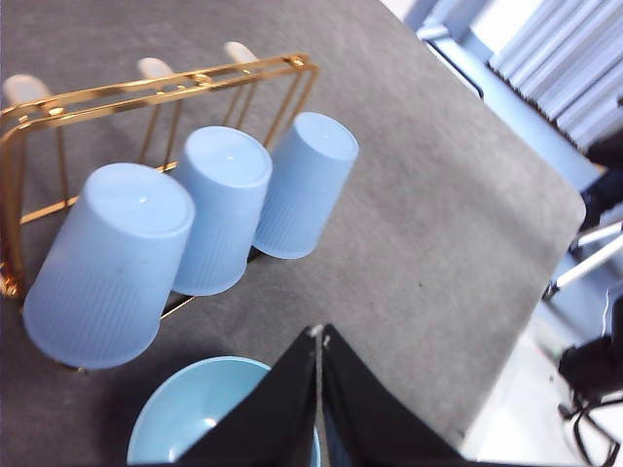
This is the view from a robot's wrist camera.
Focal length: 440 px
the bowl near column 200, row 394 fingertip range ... 220 mm
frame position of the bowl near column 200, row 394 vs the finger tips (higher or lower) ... lower
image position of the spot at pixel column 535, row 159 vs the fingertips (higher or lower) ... higher
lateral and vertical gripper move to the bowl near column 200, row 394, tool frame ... left: 84 mm, down: 142 mm
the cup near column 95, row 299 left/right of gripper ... left
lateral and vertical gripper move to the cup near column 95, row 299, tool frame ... left: 124 mm, down: 48 mm
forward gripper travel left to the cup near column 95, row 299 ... 111 mm
